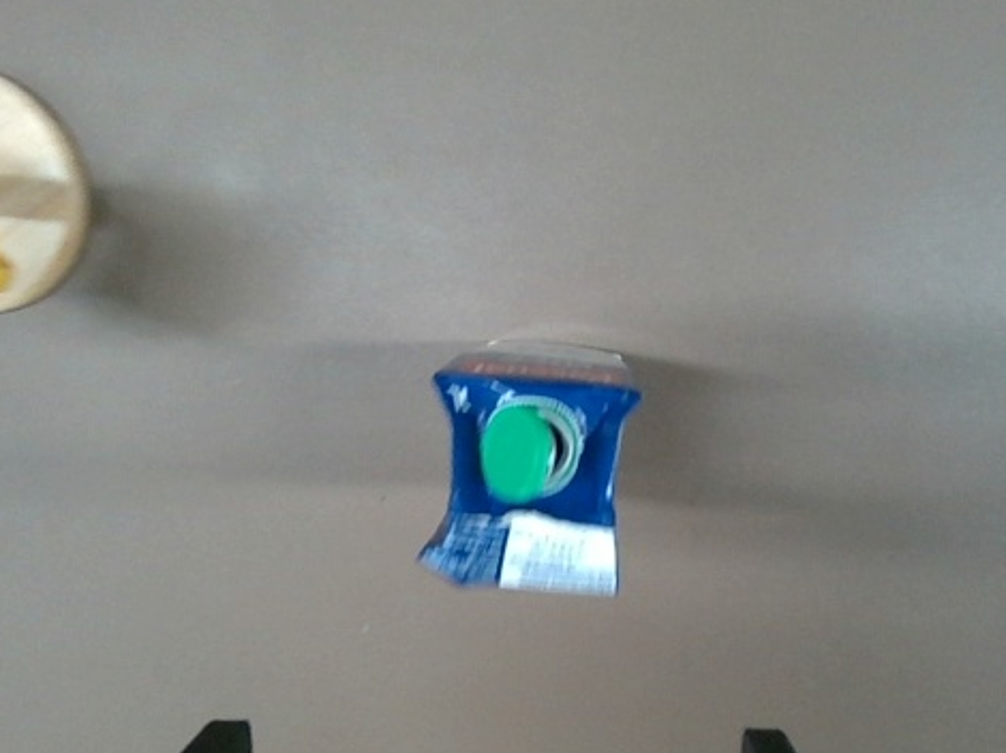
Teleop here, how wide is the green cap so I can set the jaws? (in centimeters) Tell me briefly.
Close to 2.4 cm.
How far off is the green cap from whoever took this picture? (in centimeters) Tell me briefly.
Maybe 26.4 cm.
